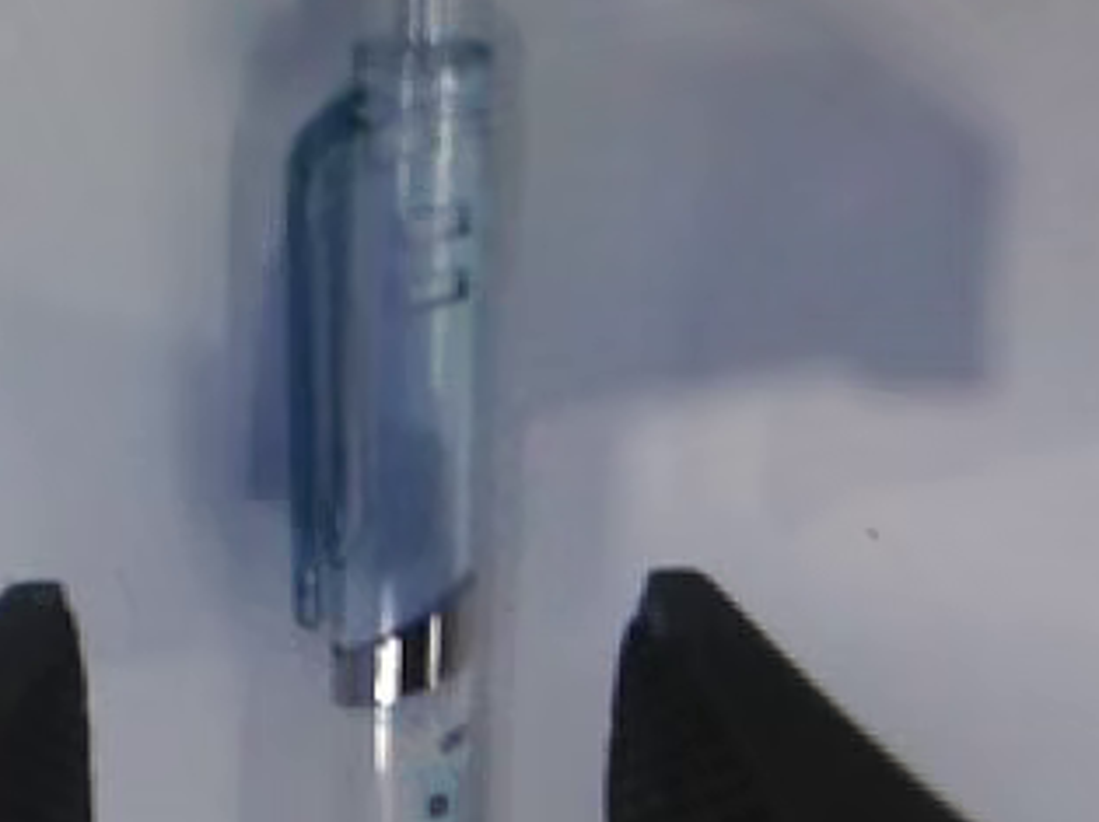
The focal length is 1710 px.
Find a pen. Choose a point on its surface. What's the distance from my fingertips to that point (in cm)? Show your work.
Where the fingertips would meet: pixel (336, 625), depth: about 12.1 cm
Pen: pixel (390, 183), depth: about 13.0 cm
Ahead = object depth - fingertip depth = 13.0 - 12.1 = 0.9 cm
Right of the fingertips: about 0.4 cm
Down from the fingertips: about -3.2 cm
Distance = sqrt(ahead^2 + right^2 + down^2) = sqrt(0.9^2 + 0.4^2 + (-3.2)^2) = 3.3 cm
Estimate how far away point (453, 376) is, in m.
0.133
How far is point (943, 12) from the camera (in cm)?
13.3
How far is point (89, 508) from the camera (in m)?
0.146
